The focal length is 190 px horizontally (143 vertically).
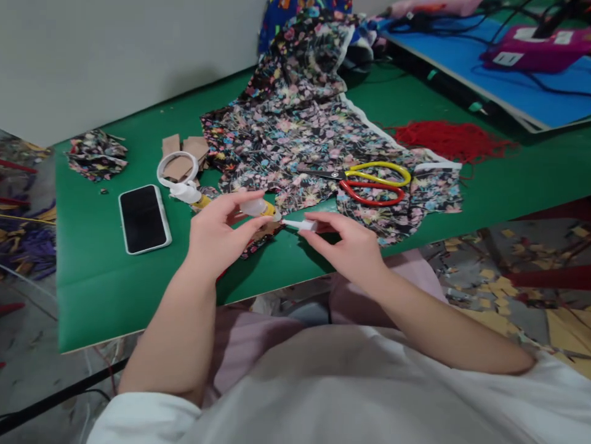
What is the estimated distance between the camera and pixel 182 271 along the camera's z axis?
18.5 centimetres

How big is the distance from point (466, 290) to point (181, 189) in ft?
3.896

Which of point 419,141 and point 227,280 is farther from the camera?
point 419,141

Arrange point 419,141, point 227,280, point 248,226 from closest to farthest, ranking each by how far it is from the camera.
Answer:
point 248,226 < point 227,280 < point 419,141

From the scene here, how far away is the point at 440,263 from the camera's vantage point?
3.079 ft

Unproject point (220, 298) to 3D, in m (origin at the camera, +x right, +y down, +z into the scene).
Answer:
(-0.106, 0.143, 0.262)

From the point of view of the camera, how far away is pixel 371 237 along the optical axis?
21.5 centimetres

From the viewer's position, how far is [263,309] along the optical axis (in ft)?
2.971

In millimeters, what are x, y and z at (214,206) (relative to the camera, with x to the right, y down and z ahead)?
(-78, -19, 178)

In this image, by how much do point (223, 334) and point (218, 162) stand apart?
0.373 metres

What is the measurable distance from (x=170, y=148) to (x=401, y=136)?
1.326ft

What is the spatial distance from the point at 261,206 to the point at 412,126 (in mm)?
305

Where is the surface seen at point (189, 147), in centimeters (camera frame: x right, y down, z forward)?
(-19.7, -18.2, 34.2)

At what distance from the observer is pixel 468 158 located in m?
0.302

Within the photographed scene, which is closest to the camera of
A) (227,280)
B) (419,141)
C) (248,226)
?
(248,226)

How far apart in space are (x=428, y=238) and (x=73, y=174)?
66.7cm

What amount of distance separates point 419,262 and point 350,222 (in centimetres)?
27.9

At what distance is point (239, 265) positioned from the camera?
0.273 metres

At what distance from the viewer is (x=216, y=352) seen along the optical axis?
0.897 feet

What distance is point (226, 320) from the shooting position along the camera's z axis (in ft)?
1.072

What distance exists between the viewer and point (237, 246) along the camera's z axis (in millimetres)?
197
